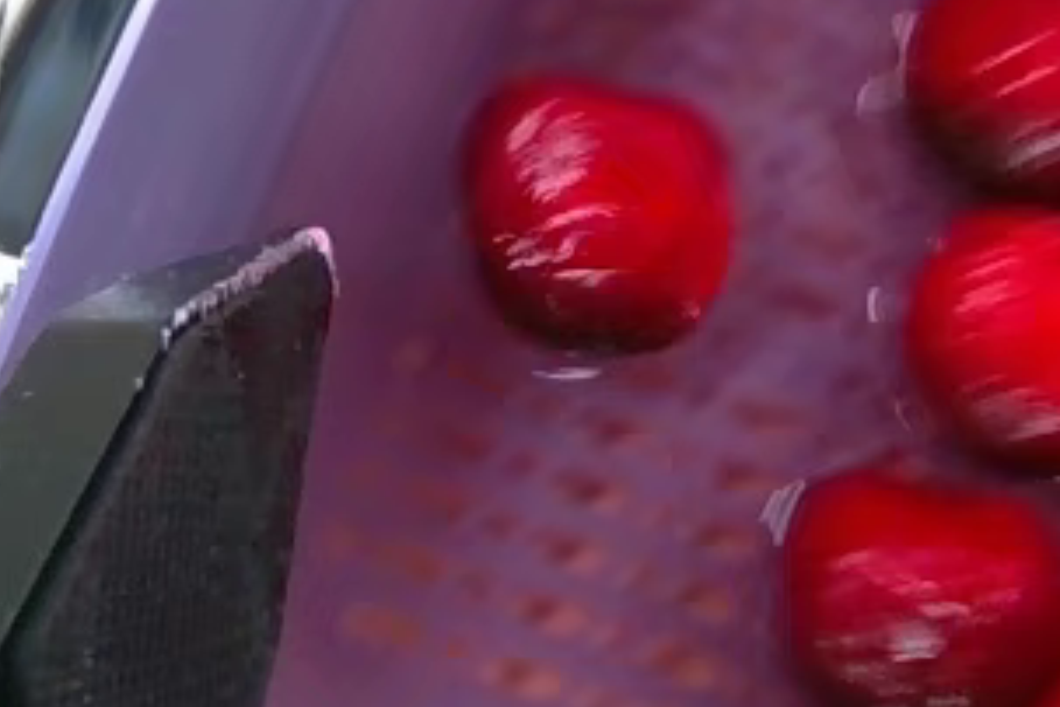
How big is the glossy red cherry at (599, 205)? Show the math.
Real span ≈ 2.9 cm
Endpoints: (599, 85), (599, 348)
Apparent span = 348 − 85 = 263 px
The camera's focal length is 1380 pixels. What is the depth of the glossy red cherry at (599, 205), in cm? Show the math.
Depth = focal length × real span ÷ apparent span = 1380 × 2.9 ÷ 263 = 15.2 cm
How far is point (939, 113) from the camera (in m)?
0.165
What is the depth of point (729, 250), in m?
0.162
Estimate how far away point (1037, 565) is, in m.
0.152
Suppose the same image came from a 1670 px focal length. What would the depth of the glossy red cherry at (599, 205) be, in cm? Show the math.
Depth = focal length × real span ÷ apparent span = 1670 × 2.9 ÷ 263 = 18.4 cm
